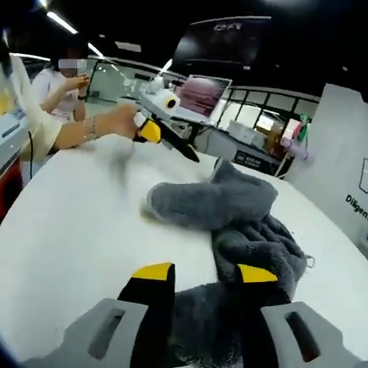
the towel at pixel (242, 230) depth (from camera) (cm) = 24.8
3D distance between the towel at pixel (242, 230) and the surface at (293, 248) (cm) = 9.3
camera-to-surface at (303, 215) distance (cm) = 50.3
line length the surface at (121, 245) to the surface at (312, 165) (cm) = 276.7
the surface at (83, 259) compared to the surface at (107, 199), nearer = surface at (83, 259)
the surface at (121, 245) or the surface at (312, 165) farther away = surface at (312, 165)
